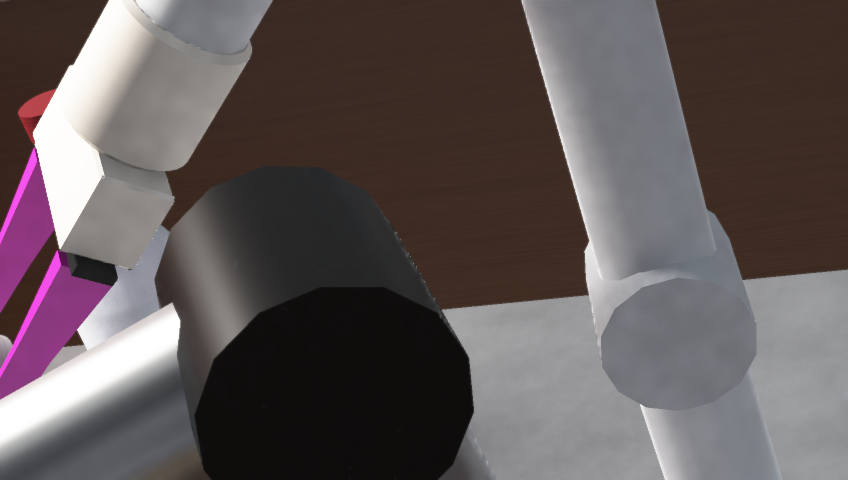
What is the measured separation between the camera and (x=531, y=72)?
3690 mm

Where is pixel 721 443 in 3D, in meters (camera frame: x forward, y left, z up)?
(0.893, -0.139, -0.095)

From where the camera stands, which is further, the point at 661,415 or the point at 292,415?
the point at 661,415

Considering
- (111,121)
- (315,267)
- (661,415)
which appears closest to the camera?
(315,267)

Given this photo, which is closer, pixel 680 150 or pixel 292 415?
pixel 292 415

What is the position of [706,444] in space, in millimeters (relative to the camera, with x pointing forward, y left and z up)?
(893, -132, -95)

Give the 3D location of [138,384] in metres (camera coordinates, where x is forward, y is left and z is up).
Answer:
(0.511, 0.076, -0.038)

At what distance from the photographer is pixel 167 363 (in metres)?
0.51

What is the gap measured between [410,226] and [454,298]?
0.938ft

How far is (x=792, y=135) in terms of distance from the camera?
3.17 m

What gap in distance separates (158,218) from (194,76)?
67 mm

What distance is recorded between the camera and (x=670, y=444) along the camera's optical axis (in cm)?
90.1

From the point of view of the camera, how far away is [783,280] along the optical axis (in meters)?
1.21

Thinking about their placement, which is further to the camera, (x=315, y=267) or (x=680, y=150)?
(x=680, y=150)

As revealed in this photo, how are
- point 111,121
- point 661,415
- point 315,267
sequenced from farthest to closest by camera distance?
point 661,415
point 111,121
point 315,267

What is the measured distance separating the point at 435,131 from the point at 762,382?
8.222 ft

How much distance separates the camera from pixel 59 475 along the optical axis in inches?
20.32

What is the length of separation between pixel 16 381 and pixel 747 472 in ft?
1.12

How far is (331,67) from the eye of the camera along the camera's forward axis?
4.02m

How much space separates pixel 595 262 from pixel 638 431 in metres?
0.26

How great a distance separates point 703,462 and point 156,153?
296mm

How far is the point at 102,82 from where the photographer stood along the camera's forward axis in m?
0.79

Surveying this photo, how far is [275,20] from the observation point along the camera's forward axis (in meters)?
4.35
